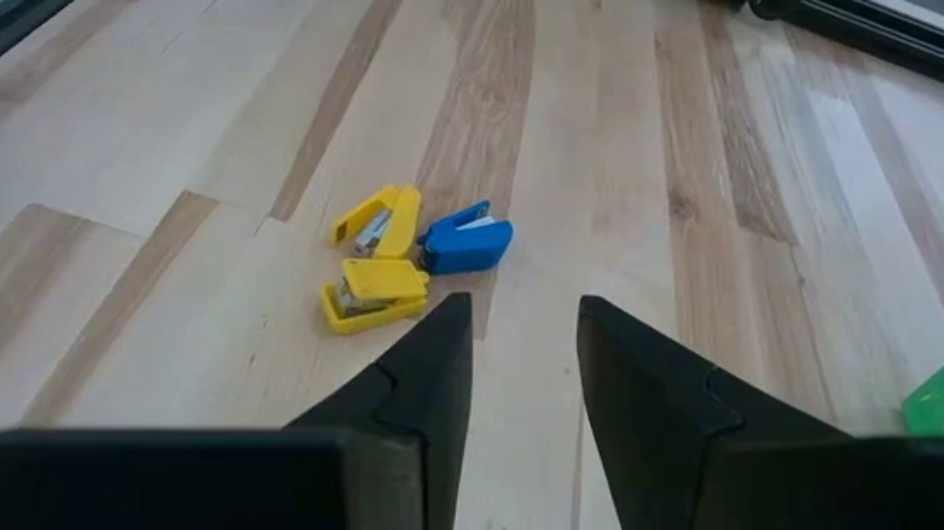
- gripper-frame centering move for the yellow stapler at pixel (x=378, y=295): left: 4.5 cm; down: 4.1 cm
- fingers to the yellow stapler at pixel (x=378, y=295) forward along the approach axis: 8.6 cm
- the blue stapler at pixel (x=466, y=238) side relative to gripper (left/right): left
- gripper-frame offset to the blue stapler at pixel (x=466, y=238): left: 1.4 cm; down: 3.2 cm; forward: 11.9 cm
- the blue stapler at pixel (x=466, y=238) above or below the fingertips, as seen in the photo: above
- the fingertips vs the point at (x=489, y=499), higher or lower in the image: higher
